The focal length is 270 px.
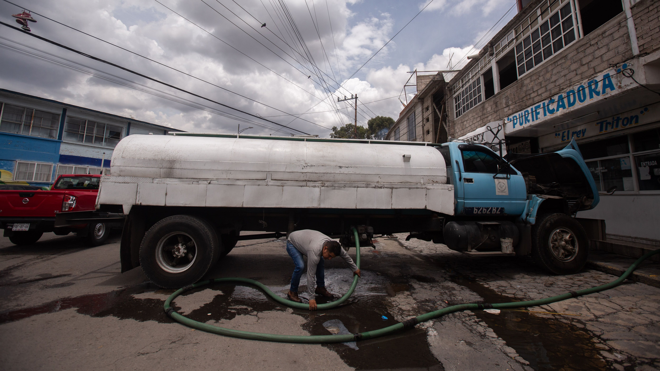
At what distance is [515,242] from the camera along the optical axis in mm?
4883

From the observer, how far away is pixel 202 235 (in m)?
4.03

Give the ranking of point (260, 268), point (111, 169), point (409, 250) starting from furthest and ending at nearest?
1. point (409, 250)
2. point (260, 268)
3. point (111, 169)

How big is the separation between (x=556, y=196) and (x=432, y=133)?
13675mm

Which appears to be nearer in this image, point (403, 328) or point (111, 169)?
point (403, 328)

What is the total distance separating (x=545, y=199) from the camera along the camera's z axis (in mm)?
5035

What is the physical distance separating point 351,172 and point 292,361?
280cm

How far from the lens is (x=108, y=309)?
3.32 meters

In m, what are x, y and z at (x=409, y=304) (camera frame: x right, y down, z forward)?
(1.07, 1.60, 3.64)

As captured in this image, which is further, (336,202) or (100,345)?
(336,202)

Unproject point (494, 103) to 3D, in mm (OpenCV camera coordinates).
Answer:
(6554, -3255, 10797)

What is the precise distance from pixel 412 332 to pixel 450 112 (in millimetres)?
14644

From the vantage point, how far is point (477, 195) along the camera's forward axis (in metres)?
4.82

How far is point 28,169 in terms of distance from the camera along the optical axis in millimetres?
17438

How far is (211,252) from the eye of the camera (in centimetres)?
405

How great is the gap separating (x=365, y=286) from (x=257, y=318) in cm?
188

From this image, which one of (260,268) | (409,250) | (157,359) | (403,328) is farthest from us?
(409,250)

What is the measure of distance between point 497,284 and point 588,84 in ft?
18.5

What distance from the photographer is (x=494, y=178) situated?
4977 millimetres

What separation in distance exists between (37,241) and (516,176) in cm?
1186

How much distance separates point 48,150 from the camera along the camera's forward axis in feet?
59.8

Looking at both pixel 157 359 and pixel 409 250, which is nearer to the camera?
pixel 157 359

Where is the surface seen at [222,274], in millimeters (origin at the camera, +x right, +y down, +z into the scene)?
(-1938, 1608, 4898)
